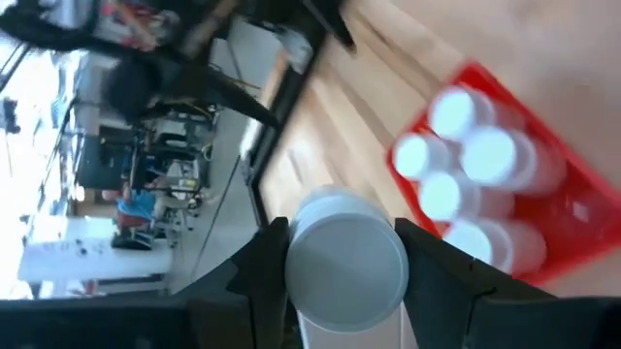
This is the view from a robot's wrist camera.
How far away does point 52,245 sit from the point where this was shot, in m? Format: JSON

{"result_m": 3.837}

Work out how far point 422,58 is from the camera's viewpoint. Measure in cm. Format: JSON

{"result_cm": 34.4}

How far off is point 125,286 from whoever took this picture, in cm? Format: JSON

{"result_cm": 434.6}

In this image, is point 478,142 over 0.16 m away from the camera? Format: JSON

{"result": true}

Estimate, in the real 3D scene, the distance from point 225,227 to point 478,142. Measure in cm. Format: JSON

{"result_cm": 354.9}

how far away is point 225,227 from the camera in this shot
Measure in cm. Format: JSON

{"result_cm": 353.0}

